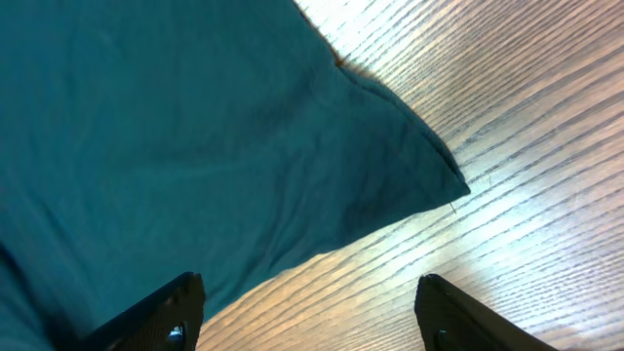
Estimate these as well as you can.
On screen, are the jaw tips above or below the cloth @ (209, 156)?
Below.

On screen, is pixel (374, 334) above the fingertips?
No.

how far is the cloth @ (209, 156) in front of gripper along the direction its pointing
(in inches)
About 6.0 inches.

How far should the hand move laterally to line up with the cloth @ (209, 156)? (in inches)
3.0 inches left.

